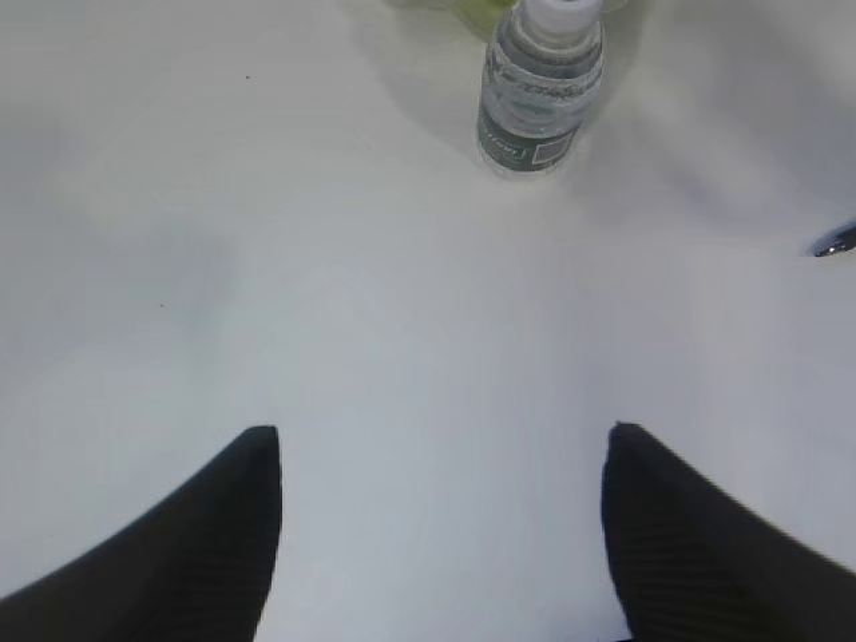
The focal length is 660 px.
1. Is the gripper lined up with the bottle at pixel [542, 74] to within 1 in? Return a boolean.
False
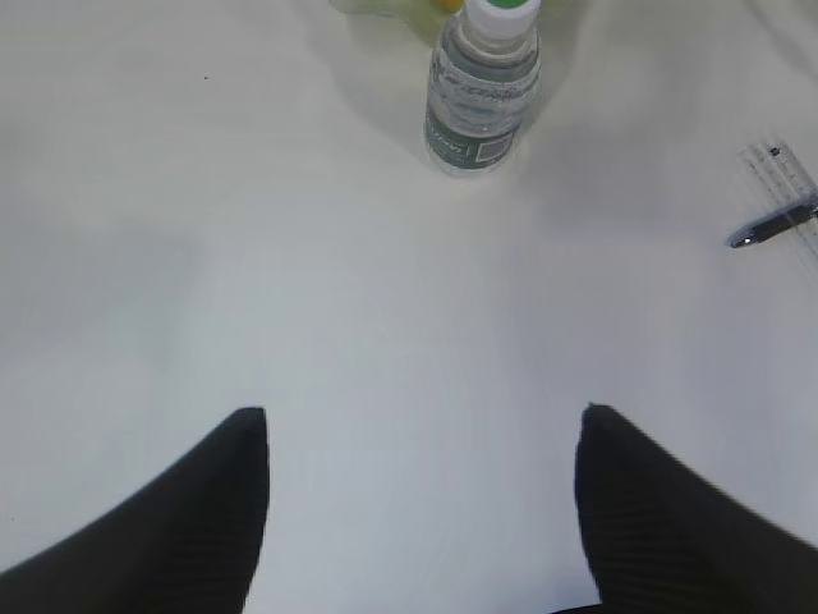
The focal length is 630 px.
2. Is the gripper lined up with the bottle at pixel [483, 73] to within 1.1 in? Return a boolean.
False
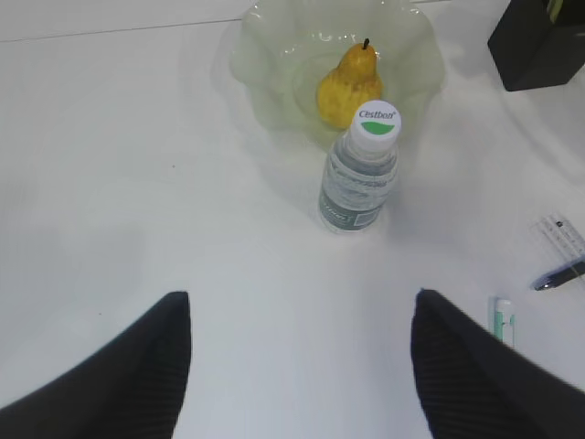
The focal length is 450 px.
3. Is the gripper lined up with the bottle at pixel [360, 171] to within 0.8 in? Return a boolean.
False
